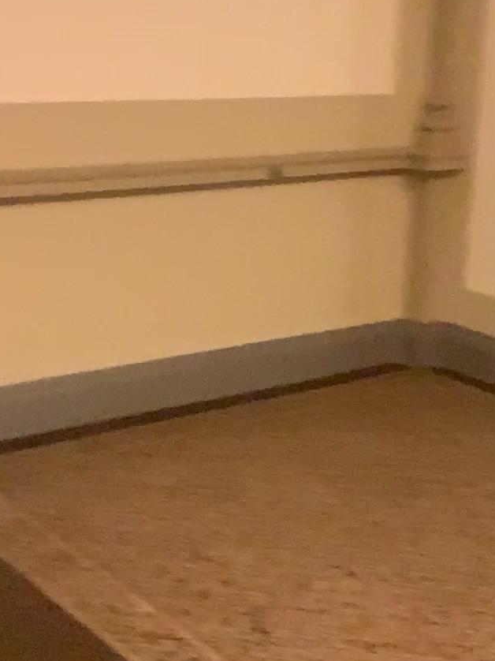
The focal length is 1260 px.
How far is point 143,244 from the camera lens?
458 centimetres

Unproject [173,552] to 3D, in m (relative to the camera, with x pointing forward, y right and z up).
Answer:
(3.42, -0.20, -0.60)

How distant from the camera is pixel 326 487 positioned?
3.88 metres

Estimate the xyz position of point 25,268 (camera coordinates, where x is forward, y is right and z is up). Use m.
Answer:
(4.32, -0.75, 0.21)

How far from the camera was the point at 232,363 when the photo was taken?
4839 millimetres

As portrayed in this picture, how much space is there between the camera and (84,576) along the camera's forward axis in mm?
3269

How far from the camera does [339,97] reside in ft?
16.3

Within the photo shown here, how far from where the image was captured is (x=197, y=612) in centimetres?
308

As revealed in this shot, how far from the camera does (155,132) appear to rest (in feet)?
14.7

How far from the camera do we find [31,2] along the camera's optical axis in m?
4.12

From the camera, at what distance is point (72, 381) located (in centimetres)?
450
